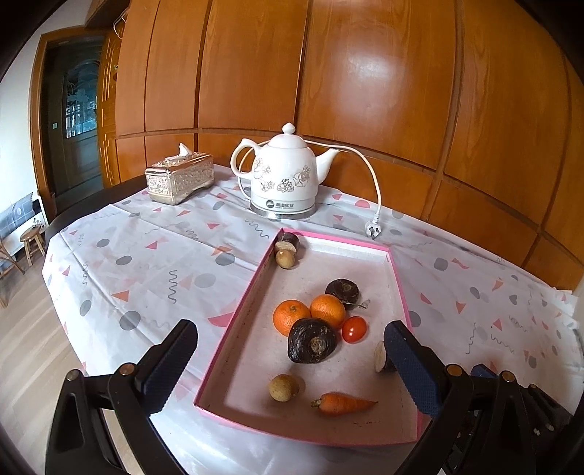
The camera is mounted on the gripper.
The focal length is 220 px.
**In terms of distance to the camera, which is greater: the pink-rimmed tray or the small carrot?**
The pink-rimmed tray

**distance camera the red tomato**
Around 8.7 in

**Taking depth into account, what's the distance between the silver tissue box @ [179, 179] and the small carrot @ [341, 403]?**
Around 21.8 in

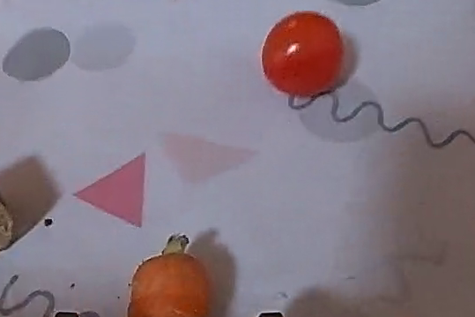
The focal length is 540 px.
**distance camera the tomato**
Around 6.9 in

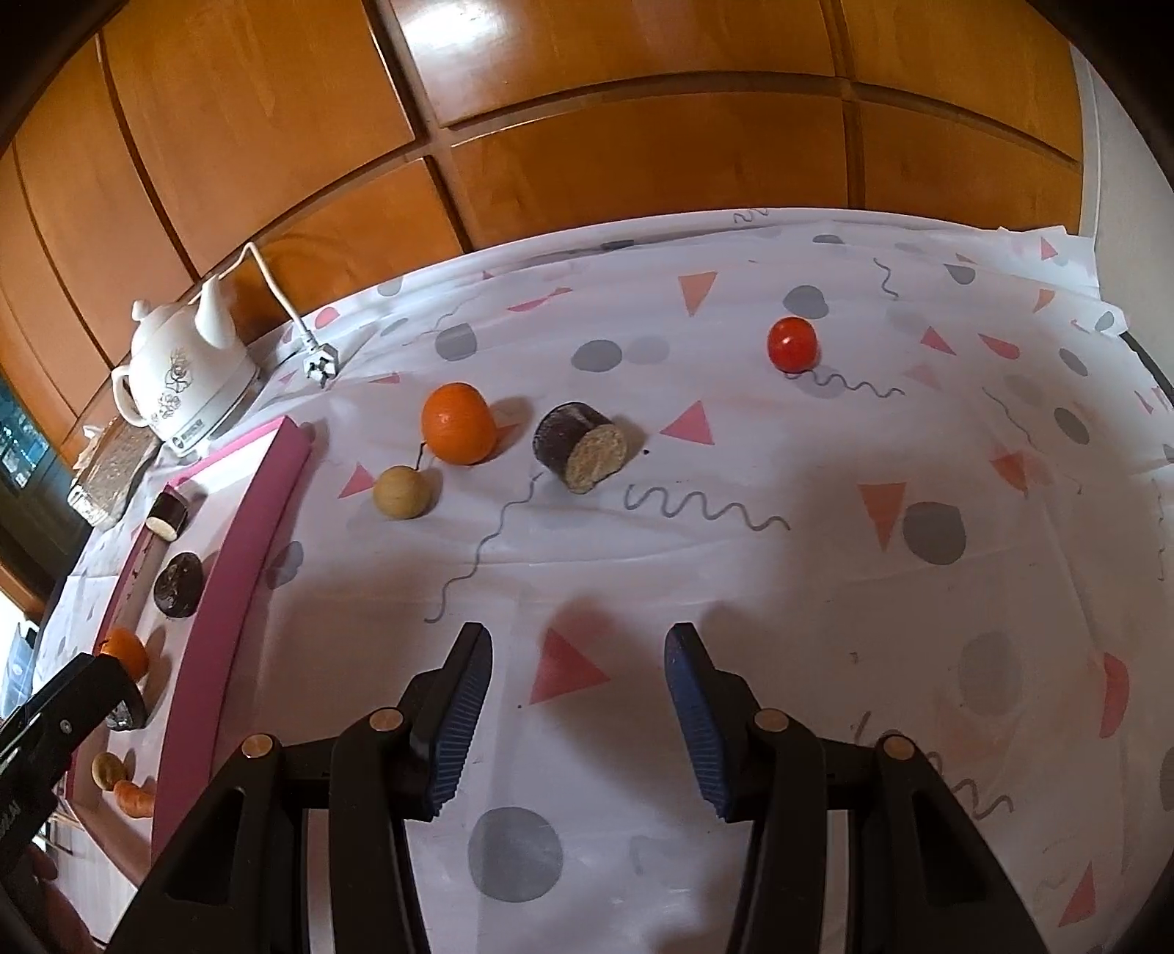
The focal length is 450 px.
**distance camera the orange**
Around 8.1 in

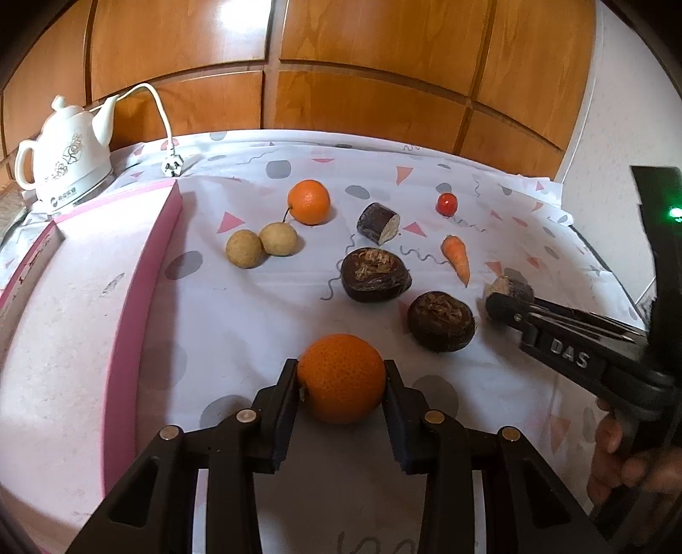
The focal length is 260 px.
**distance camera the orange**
Around 3.7 in

